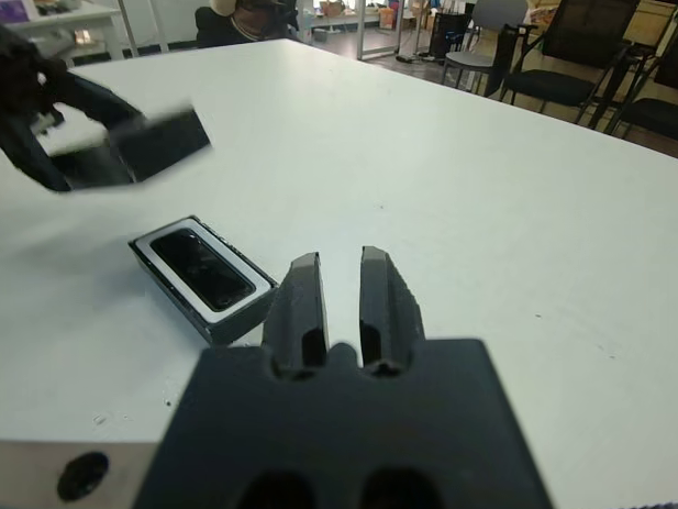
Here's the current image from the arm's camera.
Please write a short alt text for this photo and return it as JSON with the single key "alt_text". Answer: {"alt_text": "A dark robot gripper over a white table, with a small rectangular box to its left and chairs in the background."}
What's the distance from my viewpoint to point (592, 62)? Give it in cm. Just the number. Answer: 165
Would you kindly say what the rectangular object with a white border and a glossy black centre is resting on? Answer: It is resting on the white table.
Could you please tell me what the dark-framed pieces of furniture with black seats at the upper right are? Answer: They are chairs.
